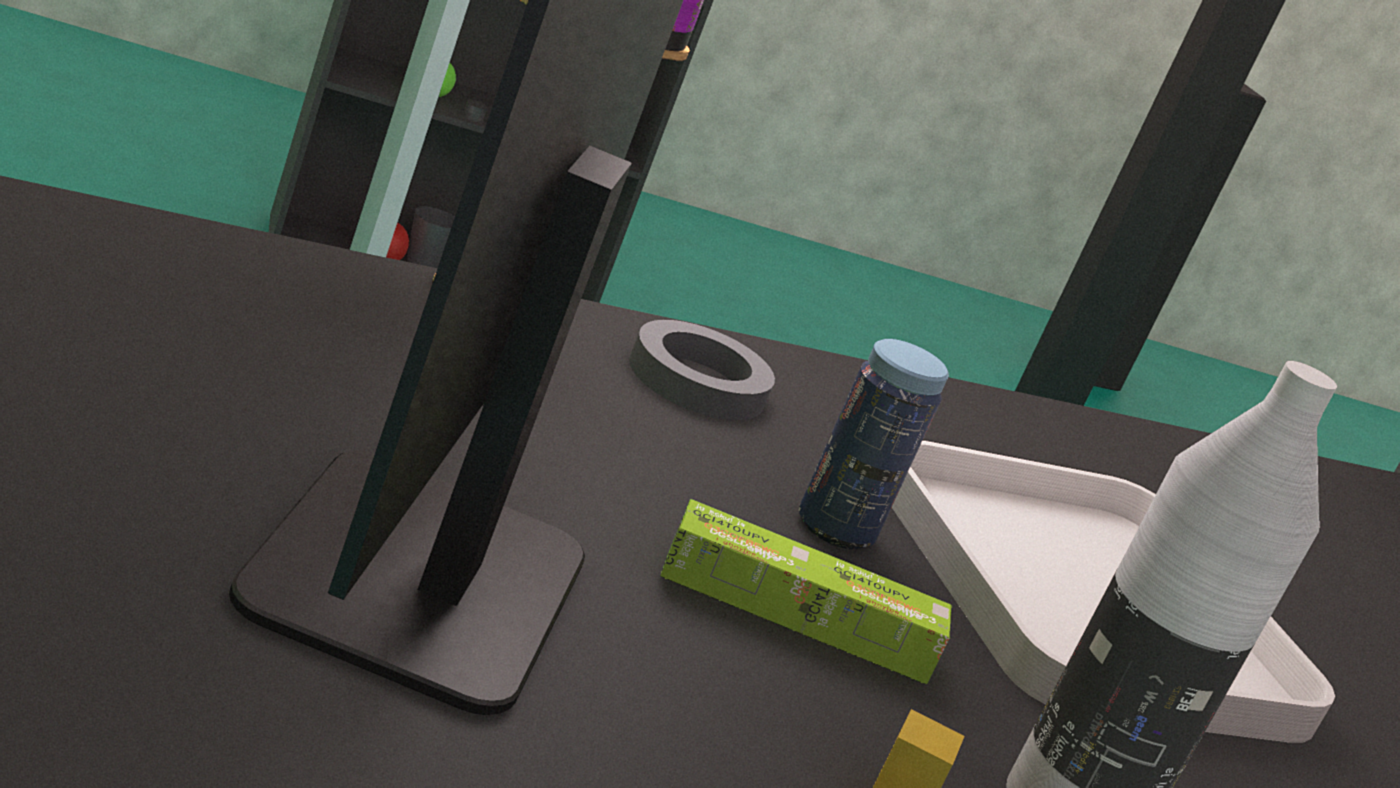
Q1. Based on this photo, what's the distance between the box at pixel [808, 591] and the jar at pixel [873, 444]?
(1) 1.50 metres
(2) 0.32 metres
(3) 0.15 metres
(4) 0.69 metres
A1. 3

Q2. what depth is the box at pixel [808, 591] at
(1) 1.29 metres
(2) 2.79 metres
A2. 1

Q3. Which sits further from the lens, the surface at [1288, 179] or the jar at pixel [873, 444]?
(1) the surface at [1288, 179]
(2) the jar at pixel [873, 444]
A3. 1

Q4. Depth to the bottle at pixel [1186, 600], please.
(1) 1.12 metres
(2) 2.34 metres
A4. 1

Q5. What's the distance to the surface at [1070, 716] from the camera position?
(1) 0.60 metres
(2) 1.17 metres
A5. 2

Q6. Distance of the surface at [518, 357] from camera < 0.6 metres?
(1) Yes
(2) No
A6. 2

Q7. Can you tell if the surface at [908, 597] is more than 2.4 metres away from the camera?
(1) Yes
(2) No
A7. 2

